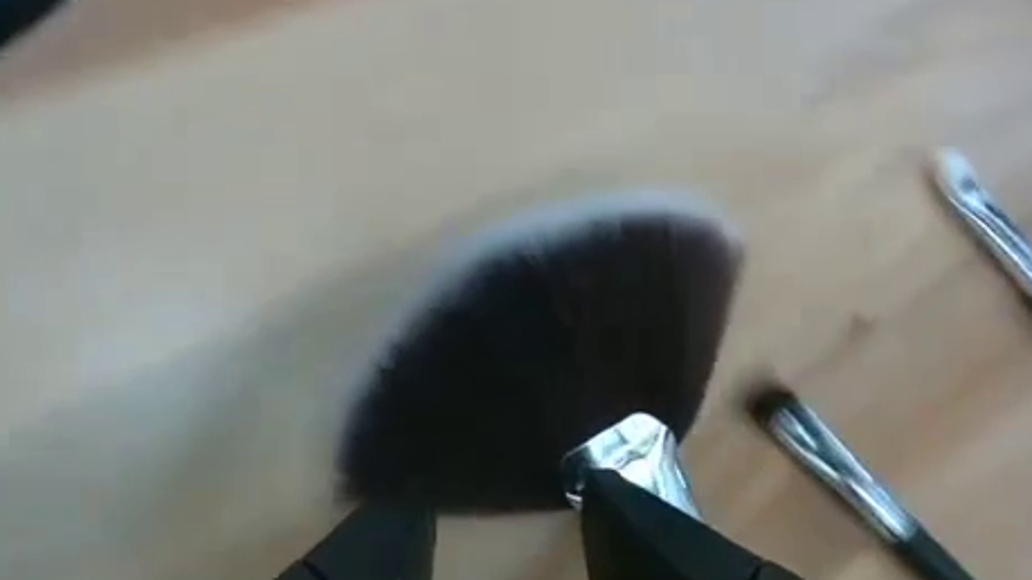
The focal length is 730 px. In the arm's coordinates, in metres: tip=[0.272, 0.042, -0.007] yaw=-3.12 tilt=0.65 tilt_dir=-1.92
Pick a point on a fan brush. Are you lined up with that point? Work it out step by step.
Fan brush: pixel (542, 383)
Going straight down, the gripper lands at: (487, 510)
Offset right in the image: about 0.010 m
Offset up in the image: about 0.023 m
Image right, in the arm's axes = (cos(yaw), sin(yaw)) = (cos(-3.12), sin(-3.12)) = (-1.000, -0.022)
Image up, in the arm's axes = (-sin(yaw), cos(yaw)) = (0.022, -1.000)
Move = offset right * image right + offset up * image up = 0.010 * (-1.000, -0.022) + 0.023 * (0.022, -1.000) = (-0.009, -0.023) m
Goal = tip + move = (0.272, 0.042) + (-0.009, -0.023) = (0.263, 0.019) m
Length of the move = sqrt((-0.009)^2 + (-0.023)^2) = 0.025 m
Lined up (within 0.02 m)? 0.025 >= 0.02, so no
